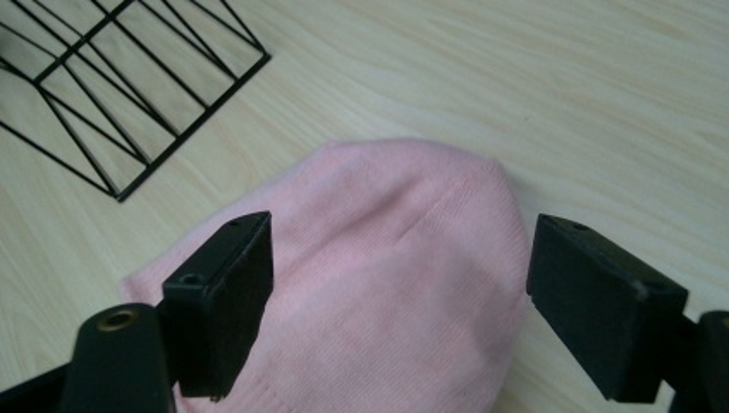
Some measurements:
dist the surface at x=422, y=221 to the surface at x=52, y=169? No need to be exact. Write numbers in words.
thirty-two centimetres
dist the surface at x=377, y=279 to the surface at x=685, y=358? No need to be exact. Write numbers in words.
thirteen centimetres
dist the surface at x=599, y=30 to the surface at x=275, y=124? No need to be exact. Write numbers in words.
twenty-three centimetres
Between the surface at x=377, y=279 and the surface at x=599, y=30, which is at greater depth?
the surface at x=599, y=30
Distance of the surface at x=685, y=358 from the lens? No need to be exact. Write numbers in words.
six centimetres
